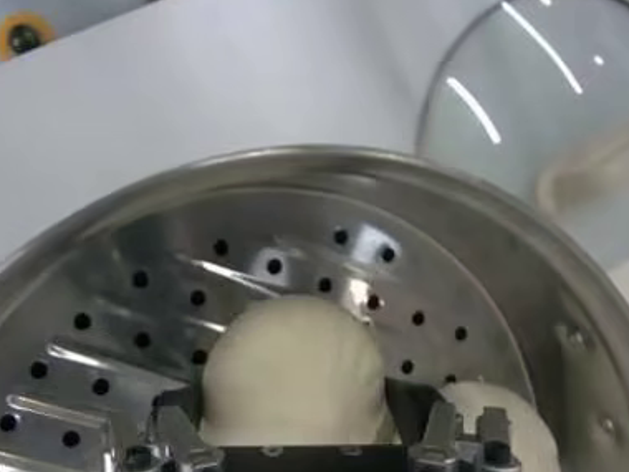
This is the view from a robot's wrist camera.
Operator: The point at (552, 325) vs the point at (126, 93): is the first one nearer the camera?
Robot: yes
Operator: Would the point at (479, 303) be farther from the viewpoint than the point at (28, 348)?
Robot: yes
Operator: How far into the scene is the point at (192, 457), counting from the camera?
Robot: Around 14.5 centimeters.
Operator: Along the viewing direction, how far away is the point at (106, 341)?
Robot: That's 21.0 centimeters.
